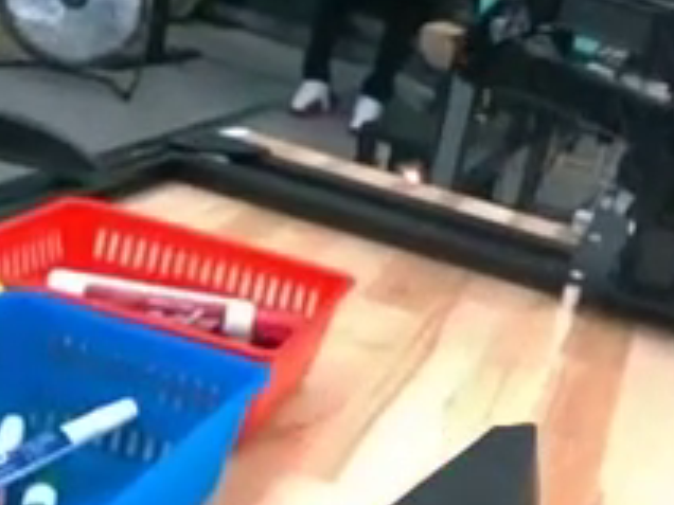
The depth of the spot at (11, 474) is 399 millimetres.
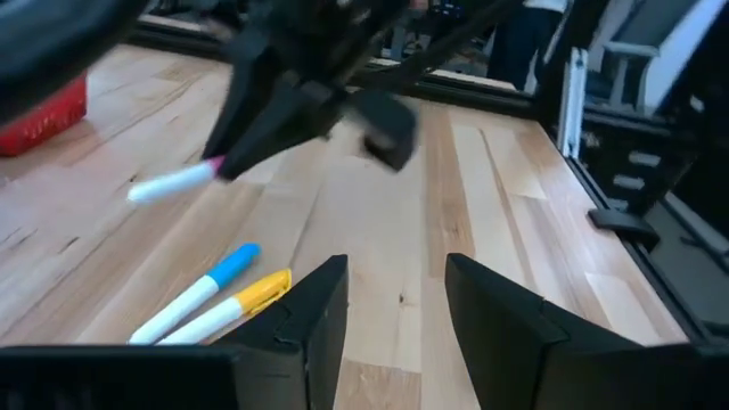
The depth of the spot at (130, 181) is 292 millimetres.
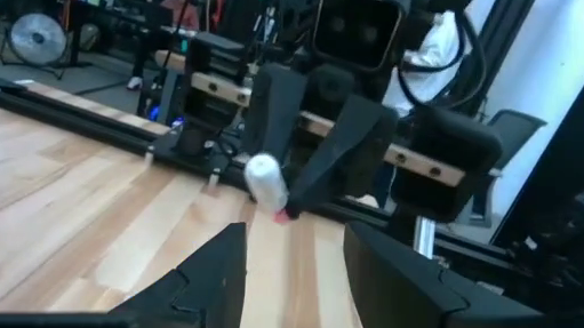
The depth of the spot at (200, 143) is 587 millimetres.
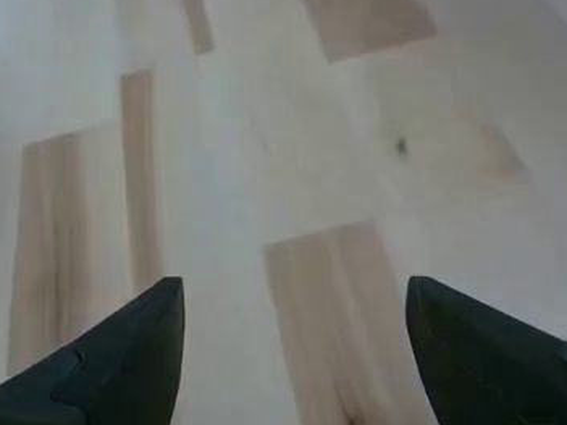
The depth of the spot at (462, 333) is 85 millimetres.
